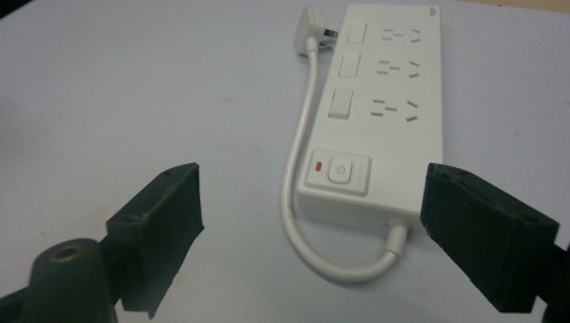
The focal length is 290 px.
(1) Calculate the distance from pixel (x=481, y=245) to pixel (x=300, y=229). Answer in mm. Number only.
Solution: 127
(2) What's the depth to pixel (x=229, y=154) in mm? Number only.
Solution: 235
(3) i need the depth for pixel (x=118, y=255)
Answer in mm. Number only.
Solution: 65
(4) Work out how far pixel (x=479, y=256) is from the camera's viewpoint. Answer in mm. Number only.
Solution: 76
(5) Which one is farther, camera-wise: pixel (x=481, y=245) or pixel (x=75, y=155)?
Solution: pixel (x=75, y=155)
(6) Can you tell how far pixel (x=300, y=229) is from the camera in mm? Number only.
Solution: 193
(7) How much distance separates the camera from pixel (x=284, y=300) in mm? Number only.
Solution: 170
